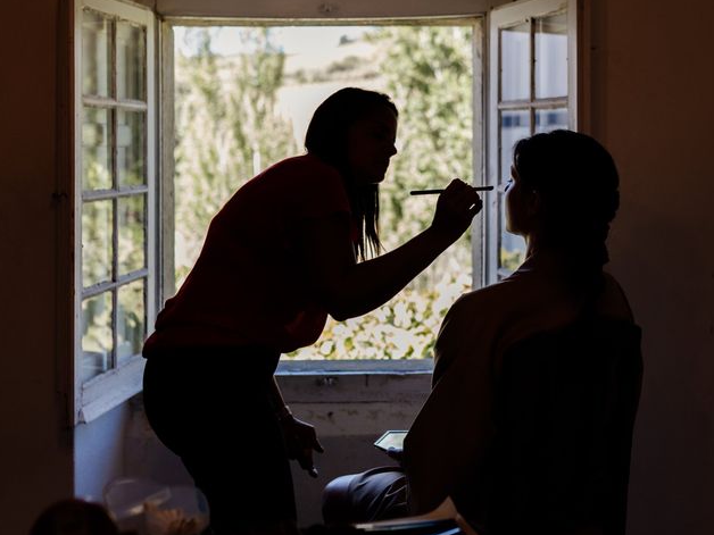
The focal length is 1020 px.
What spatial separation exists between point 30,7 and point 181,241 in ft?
9.65

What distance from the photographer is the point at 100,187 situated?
287cm

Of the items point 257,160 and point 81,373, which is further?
point 257,160

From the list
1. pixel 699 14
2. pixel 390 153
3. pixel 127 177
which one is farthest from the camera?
pixel 127 177

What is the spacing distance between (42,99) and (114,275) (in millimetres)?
616

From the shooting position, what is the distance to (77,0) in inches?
101

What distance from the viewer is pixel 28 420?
254cm

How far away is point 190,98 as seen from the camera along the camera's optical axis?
537 cm

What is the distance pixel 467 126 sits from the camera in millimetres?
5257

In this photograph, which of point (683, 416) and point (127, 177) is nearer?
point (683, 416)

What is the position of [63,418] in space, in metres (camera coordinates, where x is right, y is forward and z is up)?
(-0.77, 2.65, -0.39)

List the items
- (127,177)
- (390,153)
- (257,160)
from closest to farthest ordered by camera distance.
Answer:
(390,153) → (127,177) → (257,160)

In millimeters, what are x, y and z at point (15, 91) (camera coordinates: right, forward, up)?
(-822, 2443, 424)

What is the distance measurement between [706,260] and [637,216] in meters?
0.23

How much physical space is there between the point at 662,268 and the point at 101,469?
1664mm

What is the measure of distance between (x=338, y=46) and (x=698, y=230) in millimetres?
3057

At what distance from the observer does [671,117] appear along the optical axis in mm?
2564

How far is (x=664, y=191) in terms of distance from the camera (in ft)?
8.48

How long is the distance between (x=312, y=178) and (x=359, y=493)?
26.2 inches

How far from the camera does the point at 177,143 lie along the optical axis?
5.30 metres

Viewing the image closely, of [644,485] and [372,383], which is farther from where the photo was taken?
[372,383]

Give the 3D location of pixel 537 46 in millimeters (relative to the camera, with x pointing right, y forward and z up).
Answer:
(519, 2925, 639)

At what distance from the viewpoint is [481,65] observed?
3.20m
